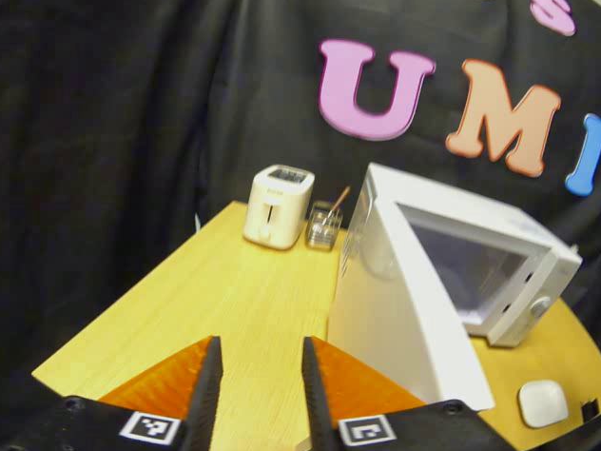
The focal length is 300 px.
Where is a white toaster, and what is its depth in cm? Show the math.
Pixel: (278, 207)
Endpoints: (248, 198), (304, 214)
Apparent size = sqrt((304 - 248)^2 + (214 - 198)^2) = 58 px
Real size ≈ 12.8 cm
Distance from the camera = focal length * real size / apparent size = 300 * 12.8 / 58 = 66.2 cm
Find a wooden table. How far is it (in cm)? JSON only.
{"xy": [230, 307], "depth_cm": 47.1}
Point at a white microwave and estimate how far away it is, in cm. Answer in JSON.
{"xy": [520, 279], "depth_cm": 37.6}
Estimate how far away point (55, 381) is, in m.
0.243
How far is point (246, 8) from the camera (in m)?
0.732
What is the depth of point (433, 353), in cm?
13.7
